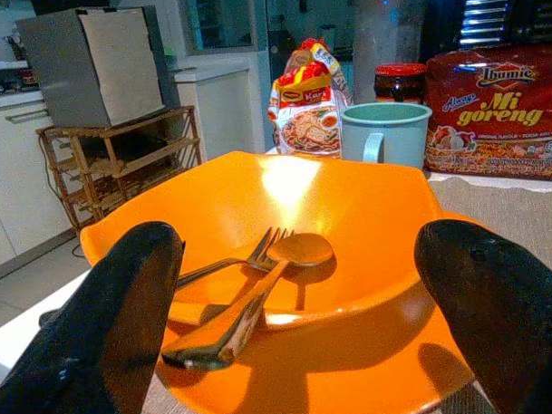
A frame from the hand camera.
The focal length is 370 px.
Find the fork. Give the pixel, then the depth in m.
x=246, y=261, 0.24 m
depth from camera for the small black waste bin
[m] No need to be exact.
There isn't a small black waste bin in this view.
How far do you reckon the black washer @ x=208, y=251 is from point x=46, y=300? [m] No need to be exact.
This image doesn't seem to have a black washer in it.
